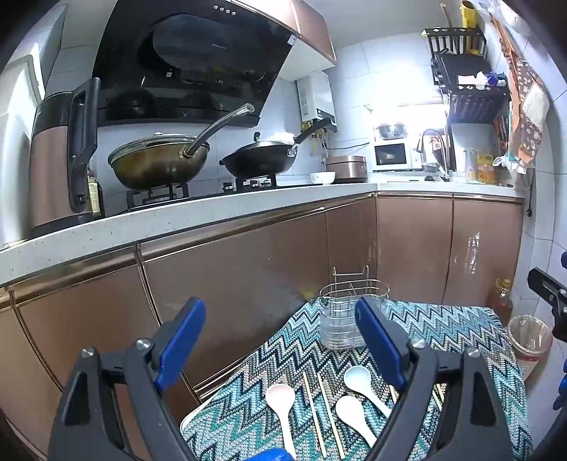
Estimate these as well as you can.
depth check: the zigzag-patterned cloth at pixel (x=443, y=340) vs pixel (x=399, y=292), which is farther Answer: Pixel (x=399, y=292).
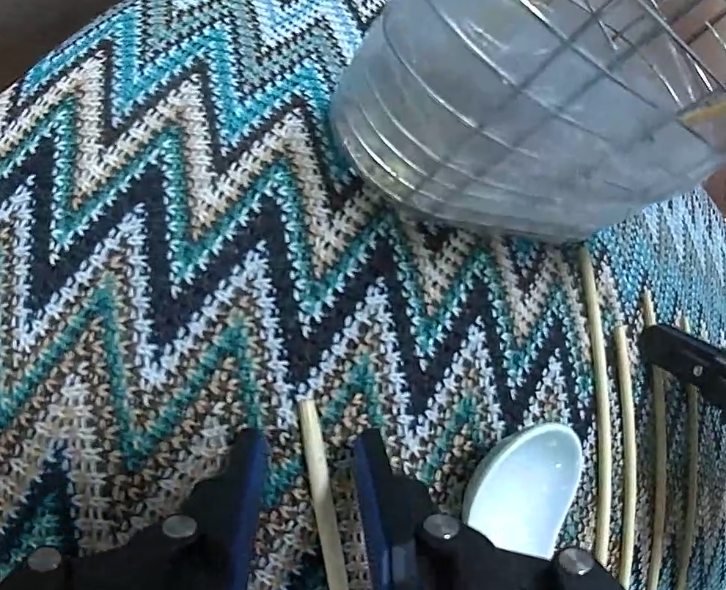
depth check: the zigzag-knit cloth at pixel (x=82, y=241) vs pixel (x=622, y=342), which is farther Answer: Pixel (x=622, y=342).
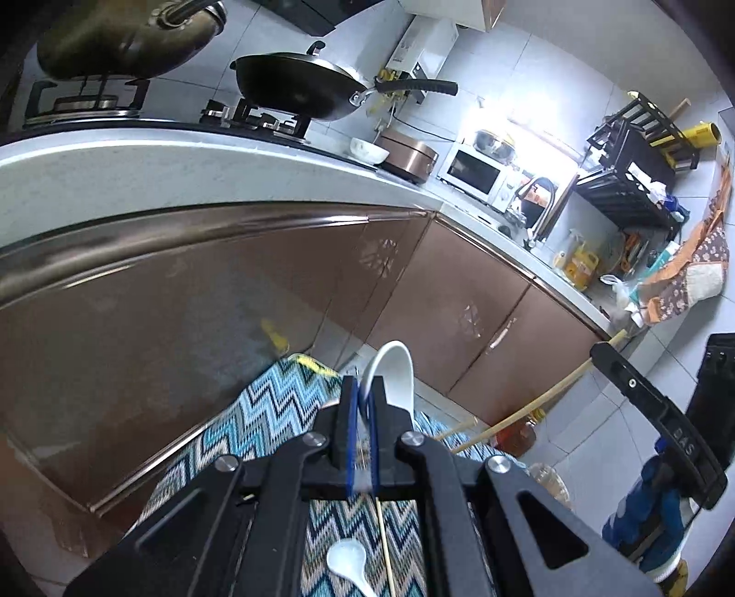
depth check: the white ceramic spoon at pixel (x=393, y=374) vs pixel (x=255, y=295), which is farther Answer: Pixel (x=255, y=295).
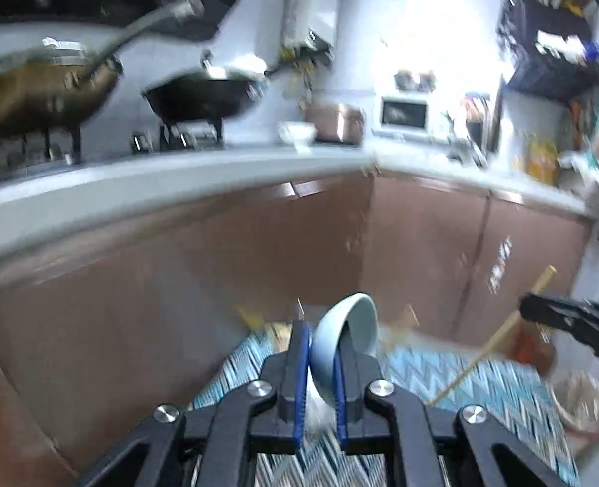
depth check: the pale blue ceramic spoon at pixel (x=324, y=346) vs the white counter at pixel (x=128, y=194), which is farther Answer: The white counter.
